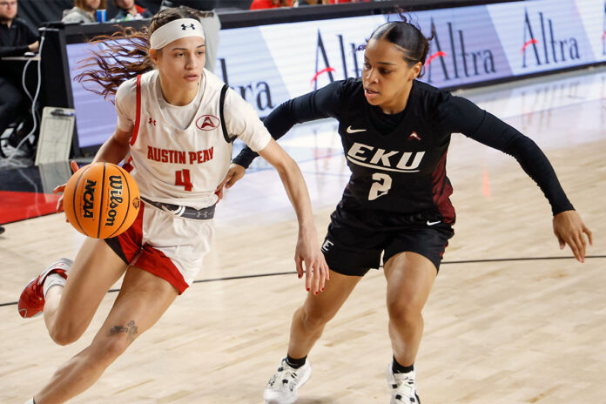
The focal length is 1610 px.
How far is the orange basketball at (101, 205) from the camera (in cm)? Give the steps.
Edge pixels: (62, 200), (140, 200)
Actual span: about 29.7 cm
Span in pixels = 140 - 62 = 78 px
Depth = focal length * actual span / span in pixels = 1610 * 29.7 / 78 = 613.0 cm
